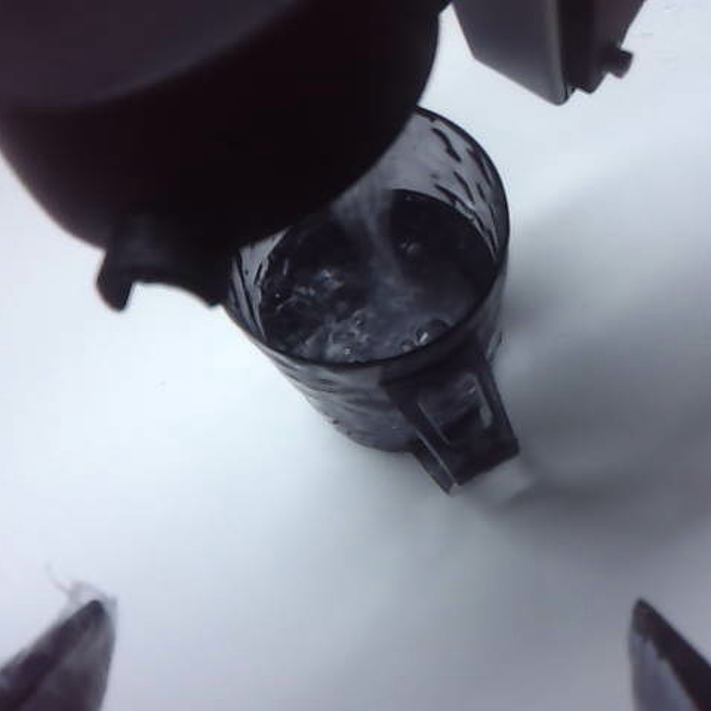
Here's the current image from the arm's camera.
Teleop check — nudging the hand 120mm forward, would it still be short of the cup? Yes or no?
no

sideways move needed to align with the cup, in mm? Answer in a sentence.
The TCP must translate sideways to align with the cup, by 1mm right.

